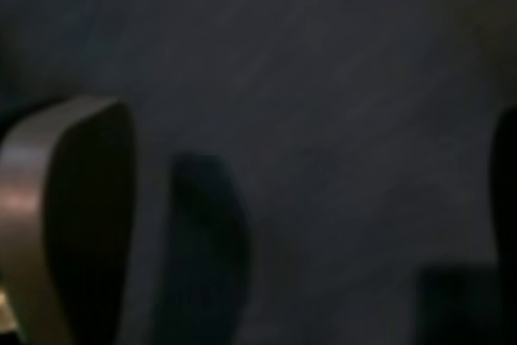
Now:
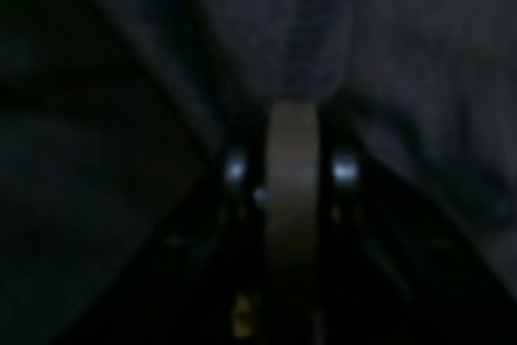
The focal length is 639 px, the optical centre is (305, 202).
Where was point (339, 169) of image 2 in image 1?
on the gripper
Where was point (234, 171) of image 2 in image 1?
on the gripper
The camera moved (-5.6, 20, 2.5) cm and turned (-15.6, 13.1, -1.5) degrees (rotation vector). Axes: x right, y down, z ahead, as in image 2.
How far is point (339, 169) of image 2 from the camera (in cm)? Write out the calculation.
In image 1: it moves with the camera, so can't triangulate
Depth by eye: about 9.6 cm
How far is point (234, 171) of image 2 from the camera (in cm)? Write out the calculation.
In image 1: it moves with the camera, so can't triangulate
Depth by eye: about 9.6 cm
